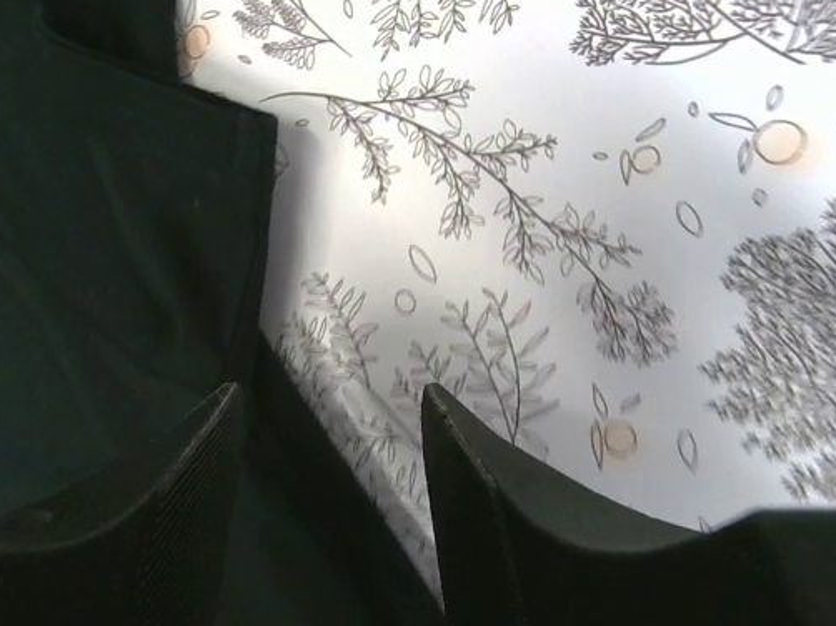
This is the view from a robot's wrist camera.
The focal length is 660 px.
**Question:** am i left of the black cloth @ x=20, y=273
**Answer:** no

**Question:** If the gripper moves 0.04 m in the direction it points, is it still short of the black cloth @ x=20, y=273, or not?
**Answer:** yes

